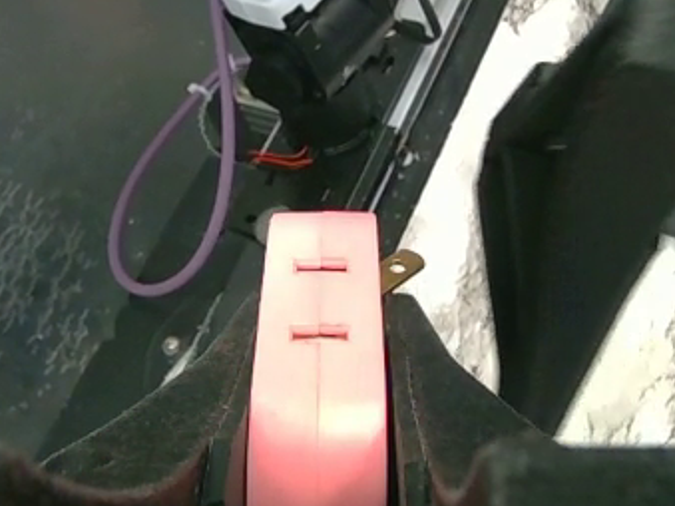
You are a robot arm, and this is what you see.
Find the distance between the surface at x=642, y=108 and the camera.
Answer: About 0.096 metres
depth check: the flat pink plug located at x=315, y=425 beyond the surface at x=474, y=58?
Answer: No
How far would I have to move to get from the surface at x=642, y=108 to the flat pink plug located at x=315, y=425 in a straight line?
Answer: About 0.056 metres
